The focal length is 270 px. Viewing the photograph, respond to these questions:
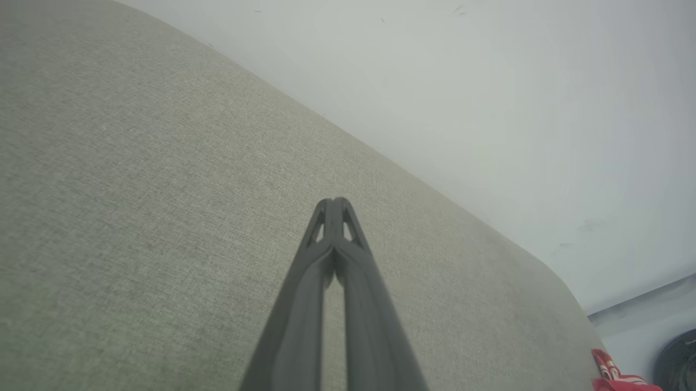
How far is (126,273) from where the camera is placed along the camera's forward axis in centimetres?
15.0

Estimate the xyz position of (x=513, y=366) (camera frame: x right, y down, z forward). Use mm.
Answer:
(184, 199, 284)

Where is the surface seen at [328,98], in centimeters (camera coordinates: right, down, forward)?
(-4.2, -19.9, 59.7)

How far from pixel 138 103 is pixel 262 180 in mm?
129

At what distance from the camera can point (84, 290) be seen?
135mm

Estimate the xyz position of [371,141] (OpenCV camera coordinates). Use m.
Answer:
(0.059, -0.110, 0.650)

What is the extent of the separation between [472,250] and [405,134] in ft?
1.055

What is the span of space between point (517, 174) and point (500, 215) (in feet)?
0.475

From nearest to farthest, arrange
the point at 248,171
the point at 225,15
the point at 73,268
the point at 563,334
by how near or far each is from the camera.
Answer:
1. the point at 73,268
2. the point at 248,171
3. the point at 563,334
4. the point at 225,15

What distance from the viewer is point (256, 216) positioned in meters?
0.224

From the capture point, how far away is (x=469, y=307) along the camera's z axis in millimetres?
305

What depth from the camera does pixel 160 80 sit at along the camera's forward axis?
0.271 meters

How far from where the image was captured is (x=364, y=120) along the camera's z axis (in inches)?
24.44

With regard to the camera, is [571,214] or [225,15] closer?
[225,15]

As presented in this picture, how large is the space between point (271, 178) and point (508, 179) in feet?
2.119

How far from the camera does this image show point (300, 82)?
583 mm

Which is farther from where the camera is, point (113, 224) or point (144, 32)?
point (144, 32)

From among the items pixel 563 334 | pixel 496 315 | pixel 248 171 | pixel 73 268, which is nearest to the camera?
pixel 73 268

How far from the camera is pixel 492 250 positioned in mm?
450

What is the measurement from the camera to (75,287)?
0.134 meters

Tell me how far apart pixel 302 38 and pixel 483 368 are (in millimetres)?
596

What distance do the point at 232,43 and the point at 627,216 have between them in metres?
1.120

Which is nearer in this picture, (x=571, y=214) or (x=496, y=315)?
(x=496, y=315)
